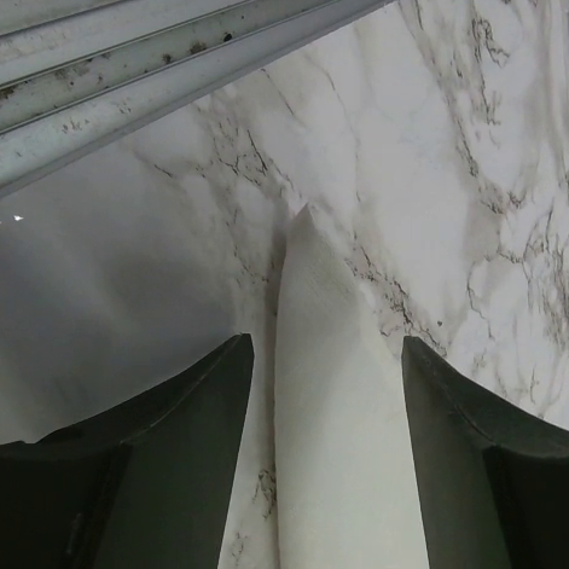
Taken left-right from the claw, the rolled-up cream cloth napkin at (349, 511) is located 0.8cm to the right.
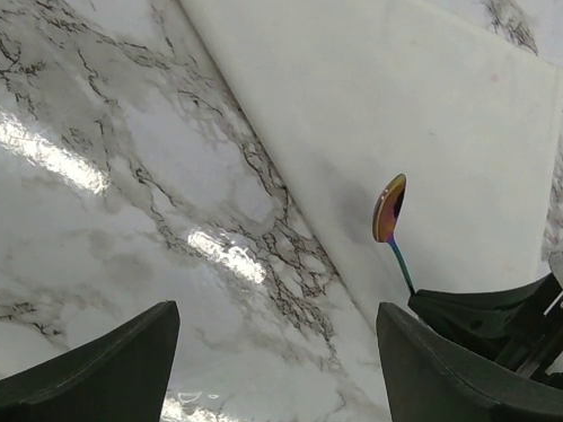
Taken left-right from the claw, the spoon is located 6.6cm to the right.
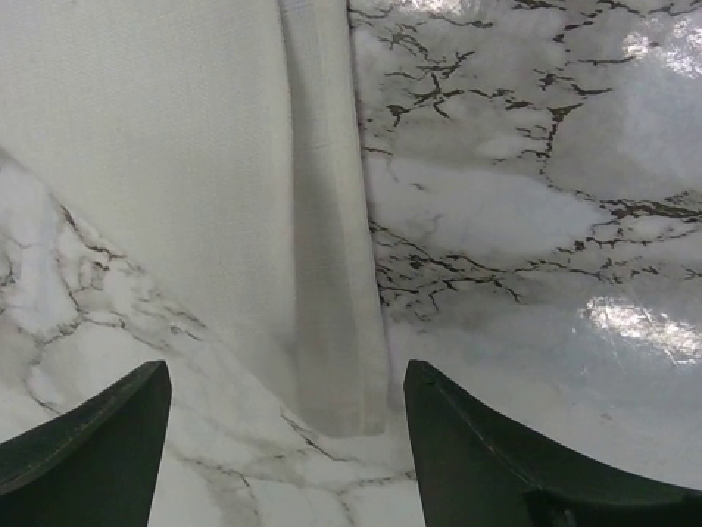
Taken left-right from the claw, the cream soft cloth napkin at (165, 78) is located 3.7cm to the left.
